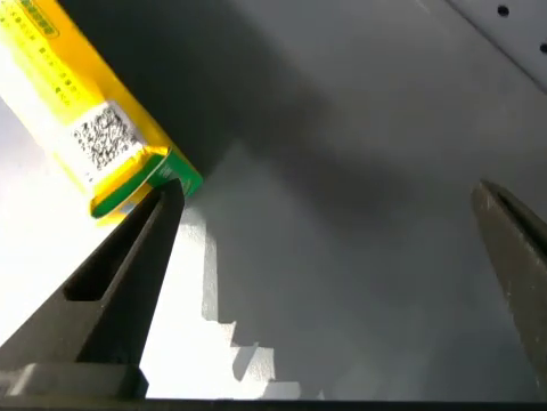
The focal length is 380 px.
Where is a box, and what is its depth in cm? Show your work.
Position in the image: (71, 109)
Edges: (26, 127), (105, 61)
Size in the image = sqrt((105 - 26)^2 + (127 - 61)^2) = 103 px
Physical size ≈ 3.3 cm
Distance from the camera = focal length * physical size / size in the image = 380 * 3.3 / 103 = 12.2 cm
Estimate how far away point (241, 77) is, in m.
0.169
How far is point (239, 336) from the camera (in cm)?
14.9
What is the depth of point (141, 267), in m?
0.094
